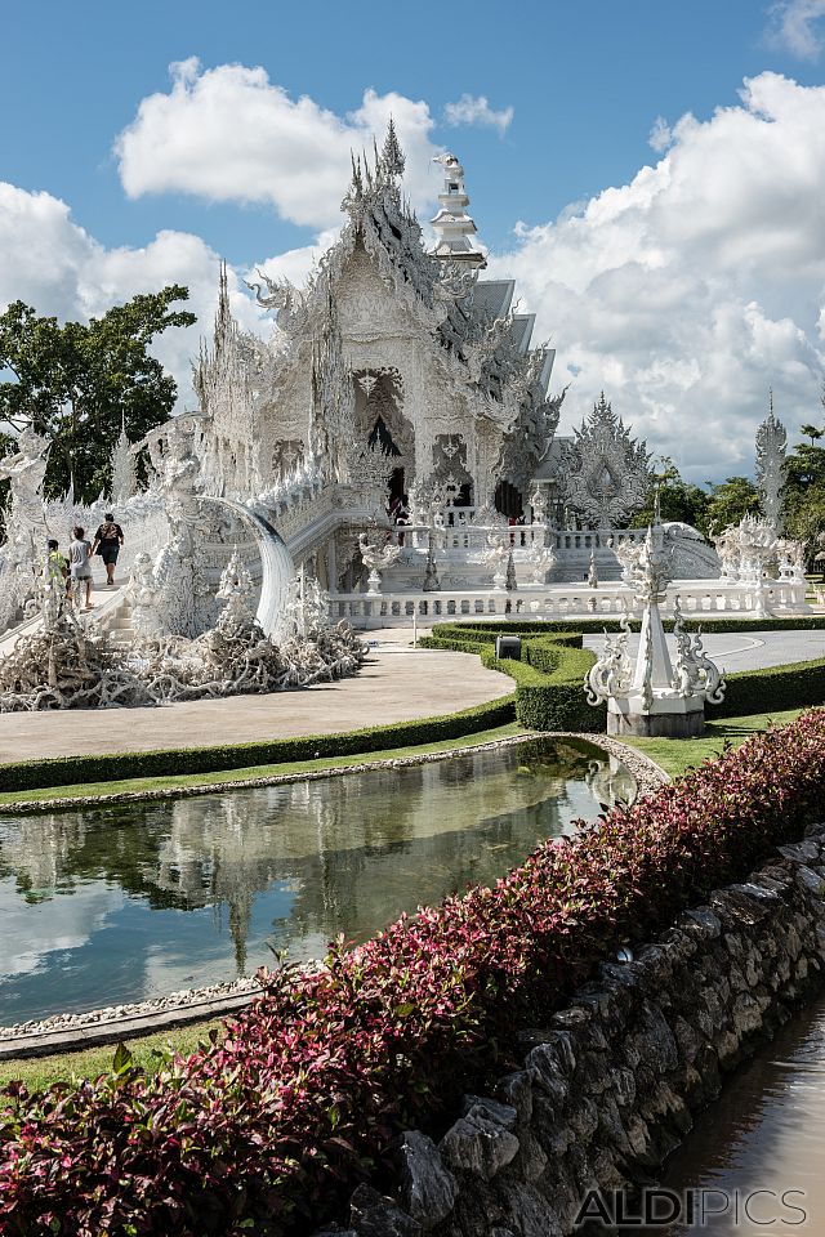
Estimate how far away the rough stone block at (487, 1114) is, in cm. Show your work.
Opposite edges: (464, 1105), (517, 1119)
Real size ≈ 16.0 cm
Size in the image = √((517 − 464)² + (1119 − 1105)²) = 55 px
Focal length ≈ 1180 px
Distance from the camera = focal length × real size / size in the image = 1180 × 16.0 / 55 = 343.3 cm
